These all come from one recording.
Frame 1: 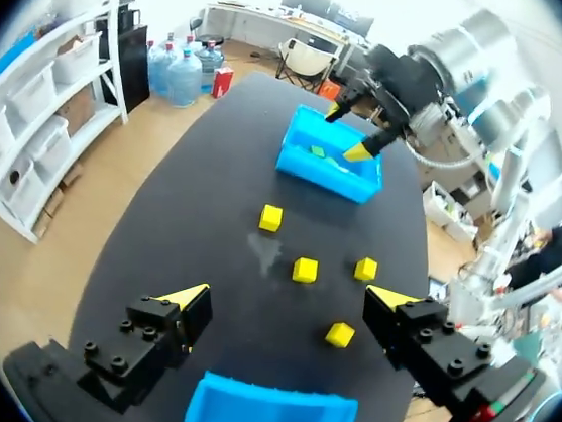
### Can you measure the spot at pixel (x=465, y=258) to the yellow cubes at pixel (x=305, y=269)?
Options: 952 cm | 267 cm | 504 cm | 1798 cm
267 cm

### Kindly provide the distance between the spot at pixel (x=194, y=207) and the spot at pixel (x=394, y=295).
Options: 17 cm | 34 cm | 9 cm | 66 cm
34 cm

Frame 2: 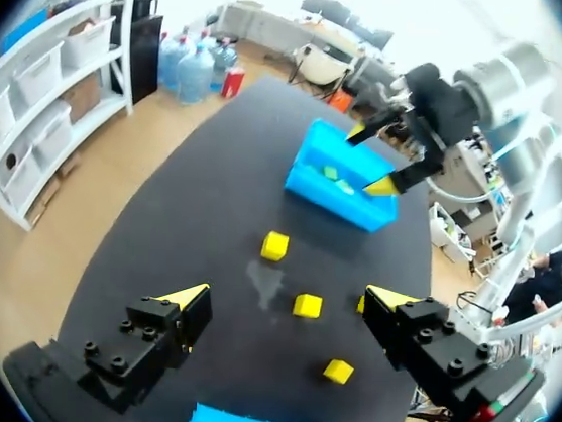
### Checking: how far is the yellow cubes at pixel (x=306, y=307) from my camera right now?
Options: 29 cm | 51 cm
29 cm

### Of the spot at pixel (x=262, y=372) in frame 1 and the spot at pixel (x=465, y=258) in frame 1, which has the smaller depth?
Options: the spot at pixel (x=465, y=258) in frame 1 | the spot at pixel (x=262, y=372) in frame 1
the spot at pixel (x=262, y=372) in frame 1

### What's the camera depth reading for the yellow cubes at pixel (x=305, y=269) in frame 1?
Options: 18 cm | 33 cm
33 cm

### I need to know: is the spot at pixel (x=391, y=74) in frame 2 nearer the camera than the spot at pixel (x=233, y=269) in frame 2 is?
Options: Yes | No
No

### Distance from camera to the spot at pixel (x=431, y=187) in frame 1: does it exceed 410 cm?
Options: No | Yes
No

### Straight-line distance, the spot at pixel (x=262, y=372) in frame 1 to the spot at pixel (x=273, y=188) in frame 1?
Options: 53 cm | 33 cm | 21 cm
33 cm

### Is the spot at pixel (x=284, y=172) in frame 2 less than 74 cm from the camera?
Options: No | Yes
Yes

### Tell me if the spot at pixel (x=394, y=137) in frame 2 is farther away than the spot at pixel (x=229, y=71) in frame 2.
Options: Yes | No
Yes

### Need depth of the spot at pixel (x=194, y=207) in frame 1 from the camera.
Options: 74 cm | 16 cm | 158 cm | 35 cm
35 cm

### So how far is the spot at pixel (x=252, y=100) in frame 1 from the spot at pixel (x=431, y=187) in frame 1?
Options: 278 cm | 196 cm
196 cm

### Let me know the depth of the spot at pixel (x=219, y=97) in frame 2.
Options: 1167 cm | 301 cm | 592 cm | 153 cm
153 cm

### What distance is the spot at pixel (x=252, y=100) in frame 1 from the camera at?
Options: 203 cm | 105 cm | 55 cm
55 cm

